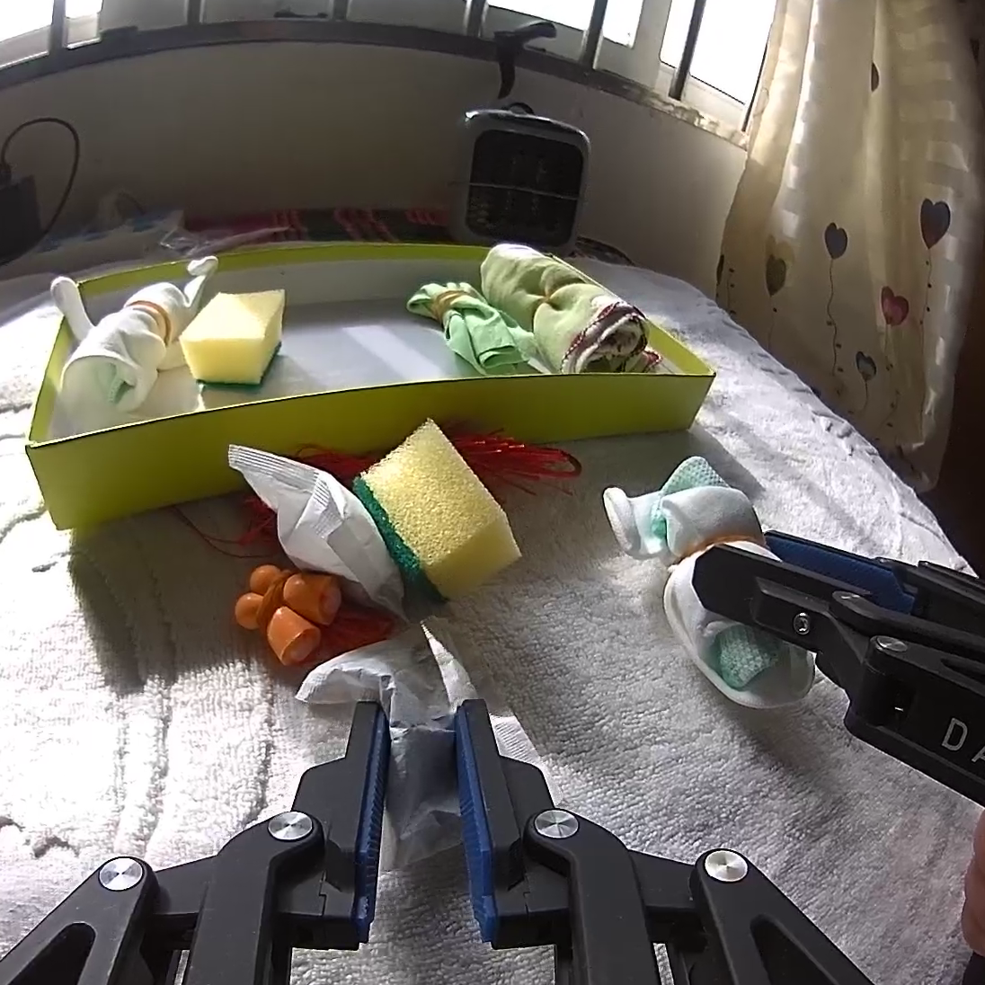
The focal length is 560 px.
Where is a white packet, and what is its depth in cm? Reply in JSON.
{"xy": [319, 527], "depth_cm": 12.4}
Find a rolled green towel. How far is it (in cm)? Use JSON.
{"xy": [566, 315], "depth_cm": 22.3}
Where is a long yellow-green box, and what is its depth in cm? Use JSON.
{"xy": [328, 432], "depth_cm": 16.7}
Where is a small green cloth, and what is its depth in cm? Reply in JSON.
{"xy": [472, 329], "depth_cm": 23.8}
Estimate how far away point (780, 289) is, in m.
0.491
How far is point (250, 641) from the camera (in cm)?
14.5
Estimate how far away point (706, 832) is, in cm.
12.1
